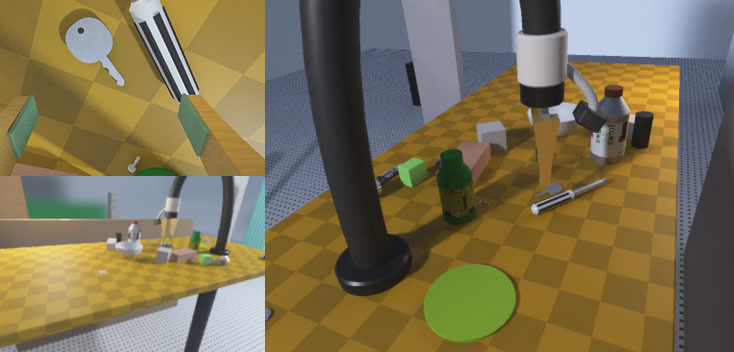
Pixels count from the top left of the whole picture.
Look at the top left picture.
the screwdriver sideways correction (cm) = right: 1.8
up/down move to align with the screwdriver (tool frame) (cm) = up: 4.2
